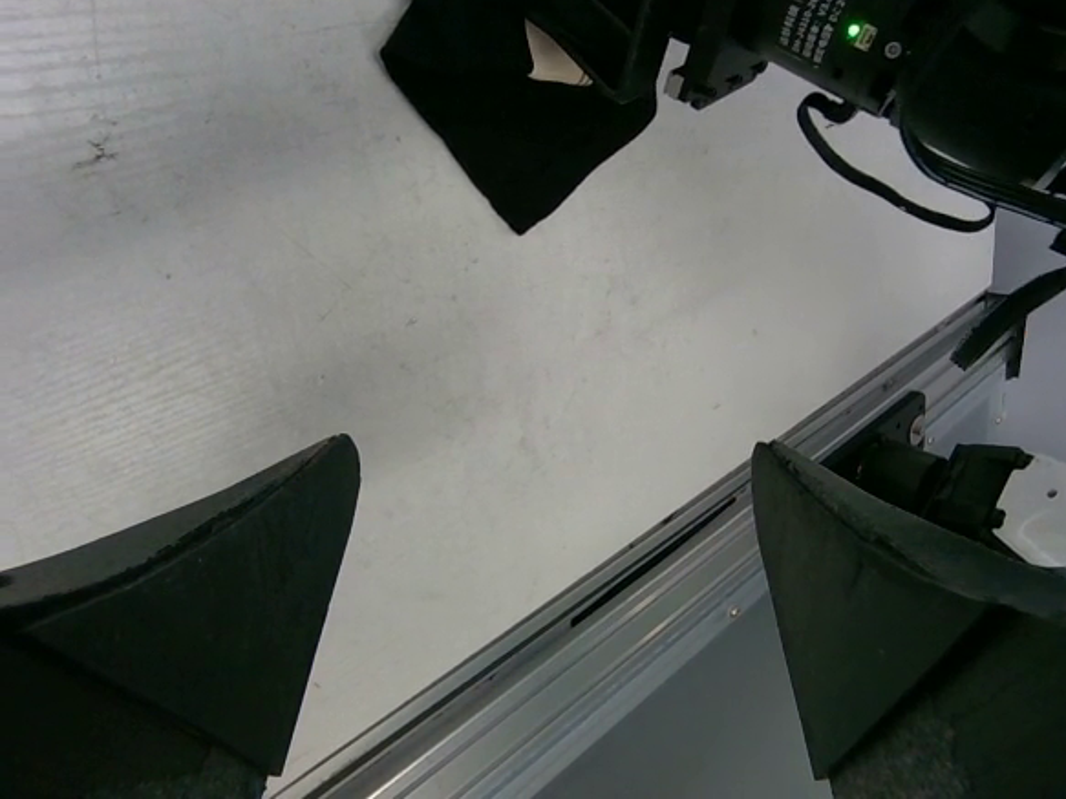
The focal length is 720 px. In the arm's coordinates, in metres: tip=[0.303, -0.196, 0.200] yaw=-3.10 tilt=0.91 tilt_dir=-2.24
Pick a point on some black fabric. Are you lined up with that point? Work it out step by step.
Black fabric: pixel (525, 139)
Spot straight below the gripper: (280, 325)
Offset right in the picture ≈ 0.117 m
Offset up in the picture ≈ 0.076 m
Picture right, in the arm's axes = (cos(yaw), sin(yaw)) = (cos(-3.10), sin(-3.10)) = (-0.999, -0.042)
Picture up, in the arm's axes = (-sin(yaw), cos(yaw)) = (0.042, -0.999)
Move = offset right * picture right + offset up * picture up = 0.117 * (-0.999, -0.042) + 0.076 * (0.042, -0.999) = (-0.114, -0.081) m
Goal = tip + move = (0.303, -0.196) + (-0.114, -0.081) = (0.189, -0.277) m
Length of the move = sqrt((-0.114)^2 + (-0.081)^2) = 0.140 m
Lined up (within 0.02 m)? 0.140 >= 0.02, so no
